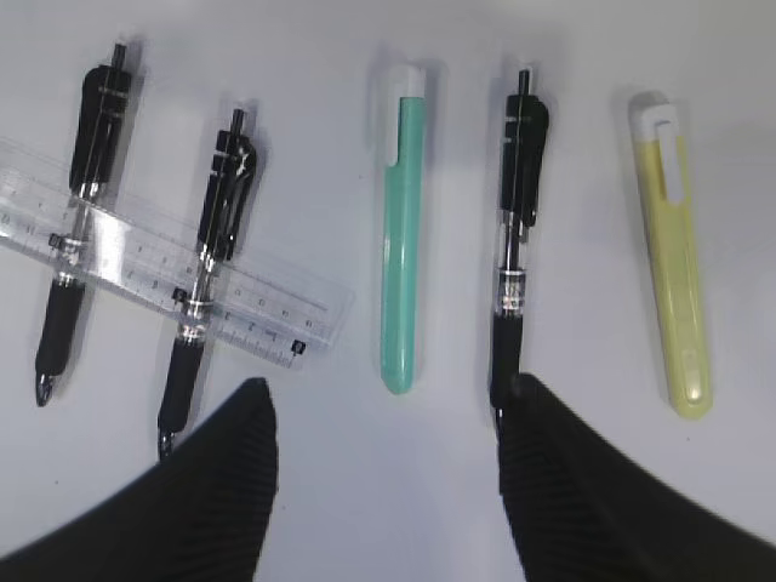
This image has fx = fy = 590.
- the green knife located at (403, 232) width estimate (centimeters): 1.5
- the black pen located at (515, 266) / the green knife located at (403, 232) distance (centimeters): 4.6
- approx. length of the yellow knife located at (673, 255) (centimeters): 13.2
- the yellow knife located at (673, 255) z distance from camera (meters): 0.229
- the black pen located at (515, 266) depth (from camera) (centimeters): 23.2
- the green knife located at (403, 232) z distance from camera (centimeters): 22.6
